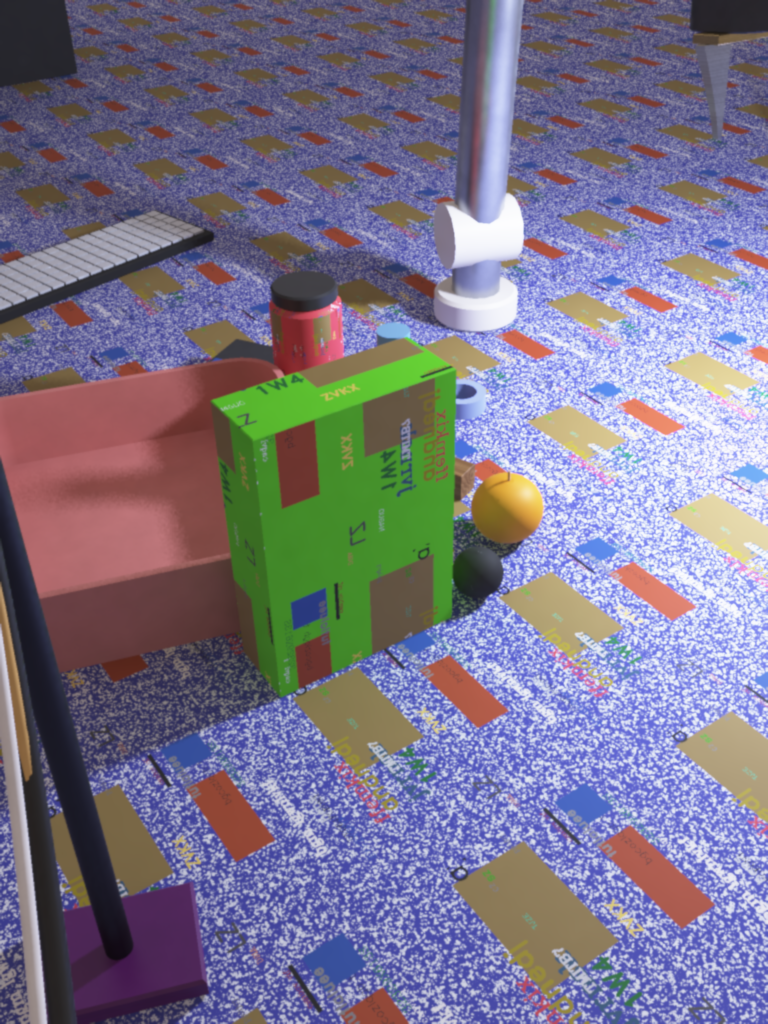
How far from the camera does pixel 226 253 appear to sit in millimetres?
1496

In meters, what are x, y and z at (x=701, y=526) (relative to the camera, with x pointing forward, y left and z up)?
(0.982, -0.284, -0.013)

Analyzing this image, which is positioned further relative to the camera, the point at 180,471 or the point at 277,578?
the point at 180,471

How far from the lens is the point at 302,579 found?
77.3 centimetres

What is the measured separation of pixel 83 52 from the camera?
2.394 metres

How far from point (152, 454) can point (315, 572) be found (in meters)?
0.376

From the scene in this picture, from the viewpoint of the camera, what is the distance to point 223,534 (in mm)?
982

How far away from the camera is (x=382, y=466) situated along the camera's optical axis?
0.762 meters

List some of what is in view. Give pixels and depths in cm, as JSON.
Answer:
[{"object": "keyboard", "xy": [93, 261], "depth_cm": 144.1}]

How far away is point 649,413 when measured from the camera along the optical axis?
44.82 inches

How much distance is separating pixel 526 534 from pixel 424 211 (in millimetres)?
804

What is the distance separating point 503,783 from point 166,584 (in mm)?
291

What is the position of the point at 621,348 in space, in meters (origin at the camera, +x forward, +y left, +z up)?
(1.253, -0.271, 0.187)

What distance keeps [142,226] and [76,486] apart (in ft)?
2.025

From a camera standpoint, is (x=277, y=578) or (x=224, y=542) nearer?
(x=277, y=578)

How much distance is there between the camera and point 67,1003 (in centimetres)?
41.1

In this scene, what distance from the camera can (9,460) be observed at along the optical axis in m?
1.075

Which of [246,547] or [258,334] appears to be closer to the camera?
[246,547]
